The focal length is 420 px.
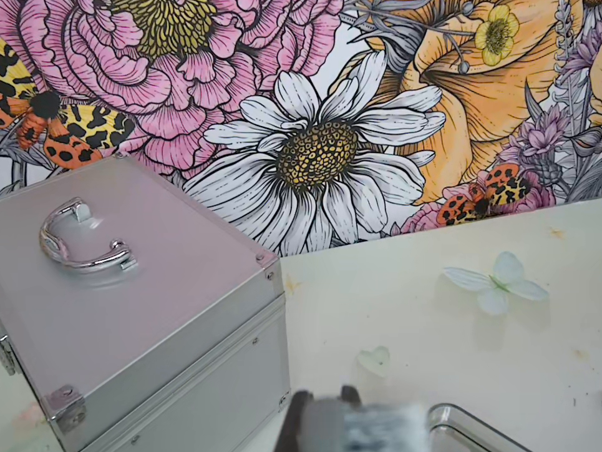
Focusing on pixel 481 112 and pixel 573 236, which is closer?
pixel 481 112

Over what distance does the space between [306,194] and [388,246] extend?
0.435ft

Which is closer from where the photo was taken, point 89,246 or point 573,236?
point 89,246

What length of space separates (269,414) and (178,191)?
202mm

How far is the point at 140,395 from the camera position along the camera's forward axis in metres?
0.266

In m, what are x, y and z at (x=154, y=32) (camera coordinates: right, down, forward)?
(-0.142, -0.178, 0.402)

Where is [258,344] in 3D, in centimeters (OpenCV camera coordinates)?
(-3.1, 8.1, 33.1)

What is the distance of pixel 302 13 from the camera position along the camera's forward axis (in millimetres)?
419

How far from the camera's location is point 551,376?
0.412 meters

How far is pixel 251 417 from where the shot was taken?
1.201 ft

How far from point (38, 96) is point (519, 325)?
544mm

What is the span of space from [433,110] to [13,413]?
0.529 metres

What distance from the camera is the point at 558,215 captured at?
23.86 inches

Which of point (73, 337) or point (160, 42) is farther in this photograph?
point (160, 42)

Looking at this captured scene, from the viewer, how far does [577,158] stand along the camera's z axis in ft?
2.011

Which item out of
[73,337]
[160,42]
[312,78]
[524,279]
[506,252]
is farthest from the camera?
[506,252]

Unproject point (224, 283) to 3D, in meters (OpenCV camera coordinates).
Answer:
(-0.052, 0.035, 0.298)

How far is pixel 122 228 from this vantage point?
351 millimetres

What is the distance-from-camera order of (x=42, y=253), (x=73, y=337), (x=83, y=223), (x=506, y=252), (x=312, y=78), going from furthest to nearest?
(x=506, y=252) → (x=312, y=78) → (x=83, y=223) → (x=42, y=253) → (x=73, y=337)

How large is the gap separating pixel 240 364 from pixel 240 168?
239 millimetres

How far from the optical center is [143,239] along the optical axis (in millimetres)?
340

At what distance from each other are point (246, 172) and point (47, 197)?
20.1 centimetres

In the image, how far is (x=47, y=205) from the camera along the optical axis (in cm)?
38.1
